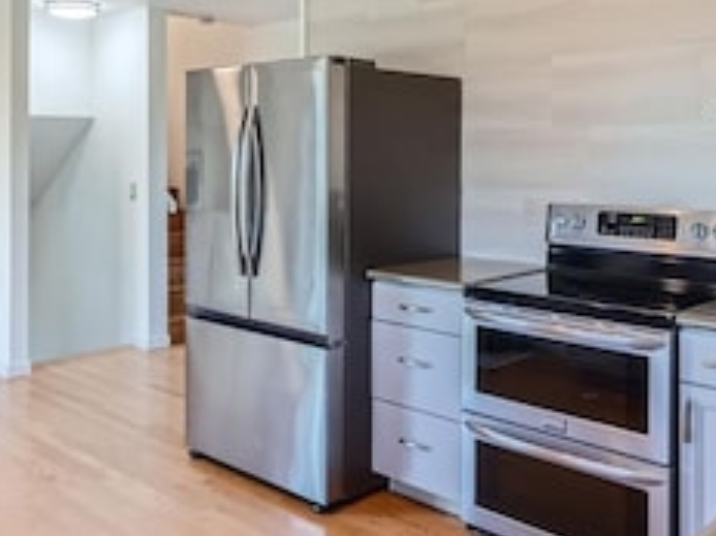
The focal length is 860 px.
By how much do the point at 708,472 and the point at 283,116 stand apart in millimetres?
1902

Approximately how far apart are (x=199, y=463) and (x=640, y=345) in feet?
6.85

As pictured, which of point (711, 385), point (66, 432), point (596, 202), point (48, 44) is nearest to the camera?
point (711, 385)

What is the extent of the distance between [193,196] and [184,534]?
4.55 feet

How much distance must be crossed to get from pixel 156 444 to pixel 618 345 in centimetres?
233

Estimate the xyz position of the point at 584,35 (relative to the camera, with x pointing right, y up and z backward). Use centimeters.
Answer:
(87, 91, -327)

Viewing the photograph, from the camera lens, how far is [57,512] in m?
3.39

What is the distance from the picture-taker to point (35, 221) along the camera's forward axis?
6.23 meters

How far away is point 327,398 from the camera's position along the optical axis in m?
3.39

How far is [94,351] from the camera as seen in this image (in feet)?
19.4

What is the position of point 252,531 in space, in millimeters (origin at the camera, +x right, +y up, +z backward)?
(-385, -916, -3266)

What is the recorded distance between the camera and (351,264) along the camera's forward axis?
3370 mm

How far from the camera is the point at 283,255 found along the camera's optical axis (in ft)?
11.3

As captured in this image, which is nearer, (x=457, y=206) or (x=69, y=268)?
(x=457, y=206)

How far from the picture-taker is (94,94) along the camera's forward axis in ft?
19.8

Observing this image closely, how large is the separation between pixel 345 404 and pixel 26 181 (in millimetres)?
2795

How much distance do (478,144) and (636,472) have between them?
153cm

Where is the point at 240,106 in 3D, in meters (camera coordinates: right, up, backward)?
(-0.50, 0.69, -3.52)

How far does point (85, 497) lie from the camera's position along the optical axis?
354cm

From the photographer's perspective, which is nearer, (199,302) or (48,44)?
(199,302)

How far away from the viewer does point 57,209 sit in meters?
6.19

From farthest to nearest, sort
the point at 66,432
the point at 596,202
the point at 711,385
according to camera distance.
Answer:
the point at 66,432
the point at 596,202
the point at 711,385
